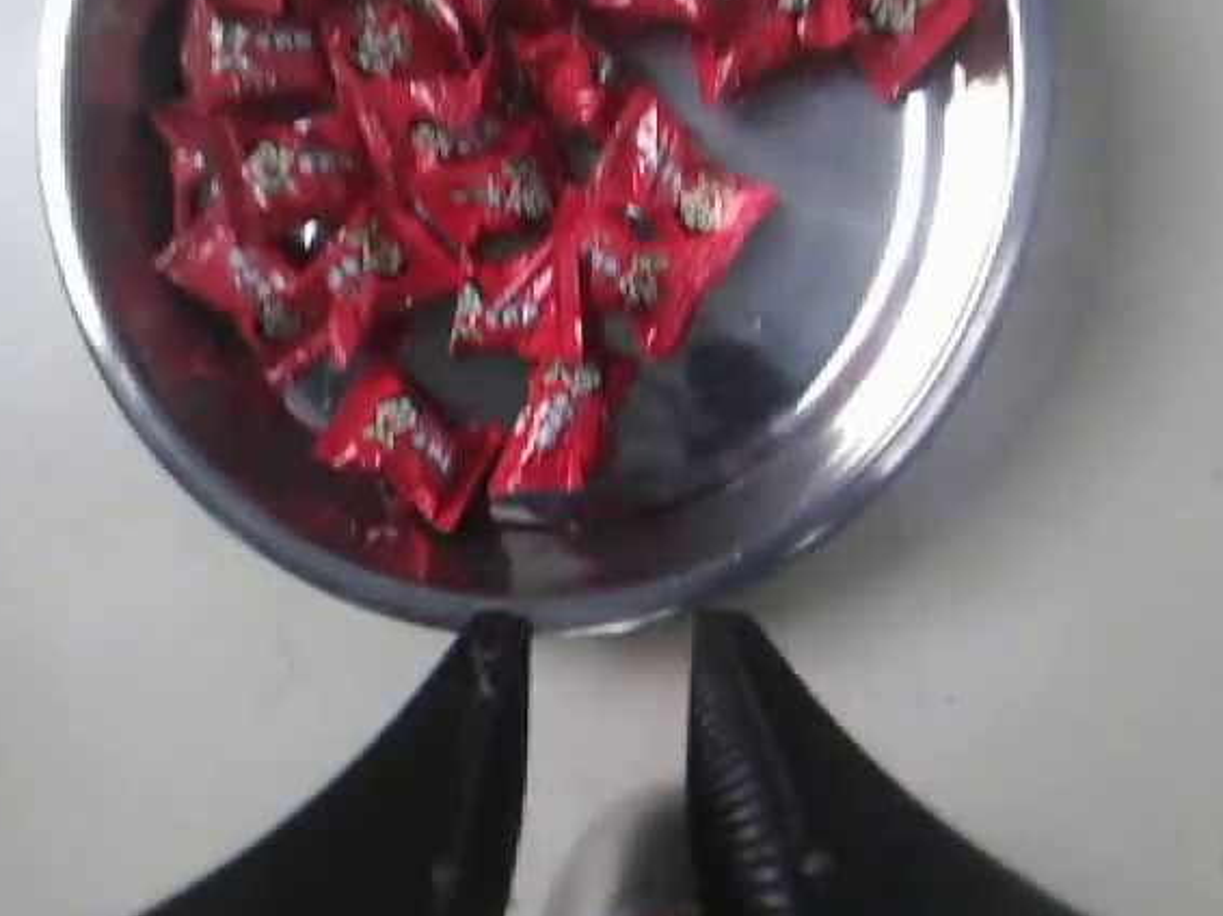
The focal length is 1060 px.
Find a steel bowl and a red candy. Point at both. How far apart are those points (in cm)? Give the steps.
Steel bowl: at (841, 340), depth ~ 26.4 cm
Red candy: at (385, 433), depth ~ 26.6 cm
Difference across the image ~ 11.6 cm
Depth difference = 26.6 - 26.4 = 0.2 cm
Straight-line distance = sqrt(difference across the image**2 + depth difference**2) = sqrt(11.6**2 + 0.2**2) = 11.6 cm
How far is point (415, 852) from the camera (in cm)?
7.1
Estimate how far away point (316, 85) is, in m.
0.271
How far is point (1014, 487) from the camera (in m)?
0.260
